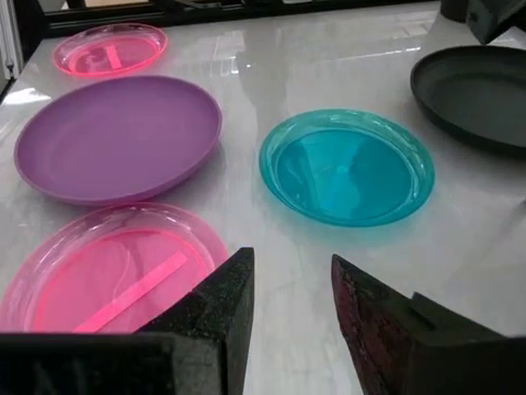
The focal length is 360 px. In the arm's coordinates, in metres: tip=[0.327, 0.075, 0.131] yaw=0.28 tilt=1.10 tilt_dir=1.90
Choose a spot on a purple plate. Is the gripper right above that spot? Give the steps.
Purple plate: at (122, 137)
Spot straight below the gripper: (293, 387)
Offset right in the picture ≈ -0.162 m
Offset up in the picture ≈ 0.236 m
Picture right, in the arm's axes = (cos(yaw), sin(yaw)) = (cos(0.28), sin(0.28)) = (0.961, 0.276)
Picture up, in the arm's axes = (-sin(yaw), cos(yaw)) = (-0.276, 0.961)
Move = offset right · picture right + offset up · picture up = -0.162 · (0.961, 0.276) + 0.236 · (-0.276, 0.961) = (-0.221, 0.182) m
Goal = tip + move = (0.327, 0.075) + (-0.221, 0.182) = (0.106, 0.257) m
Distance to move = √((-0.221)² + 0.182²) = 0.286 m
Lined up (within 0.02 m)? 0.286 ≥ 0.02, so no
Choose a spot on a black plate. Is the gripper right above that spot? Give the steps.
Black plate: at (504, 97)
Spot straight below the gripper: (293, 387)
Offset right in the picture ≈ 0.253 m
Offset up in the picture ≈ 0.289 m
Picture right, in the arm's axes = (cos(yaw), sin(yaw)) = (cos(0.28), sin(0.28)) = (0.961, 0.276)
Picture up, in the arm's axes = (-sin(yaw), cos(yaw)) = (-0.276, 0.961)
Move = offset right · picture right + offset up · picture up = 0.253 · (0.961, 0.276) + 0.289 · (-0.276, 0.961) = (0.163, 0.348) m
Goal = tip + move = (0.327, 0.075) + (0.163, 0.348) = (0.490, 0.423) m
Distance to move = √(0.163² + 0.348²) = 0.384 m
Lined up (within 0.02 m)? 0.384 ≥ 0.02, so no
